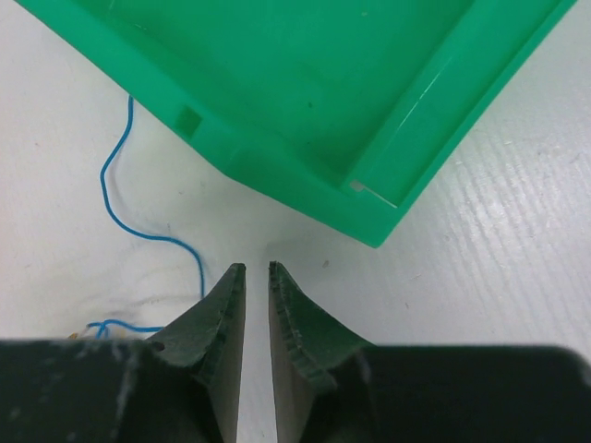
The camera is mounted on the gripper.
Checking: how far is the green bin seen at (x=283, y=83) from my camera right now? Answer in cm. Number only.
16.8
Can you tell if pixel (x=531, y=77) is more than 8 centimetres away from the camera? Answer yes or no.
Yes
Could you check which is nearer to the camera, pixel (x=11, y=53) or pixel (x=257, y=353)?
pixel (x=257, y=353)
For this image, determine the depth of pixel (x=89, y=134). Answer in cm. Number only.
19.8
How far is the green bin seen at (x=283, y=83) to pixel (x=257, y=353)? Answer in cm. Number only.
11.9
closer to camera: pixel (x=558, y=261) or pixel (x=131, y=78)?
pixel (x=131, y=78)
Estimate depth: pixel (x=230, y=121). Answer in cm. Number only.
10.0
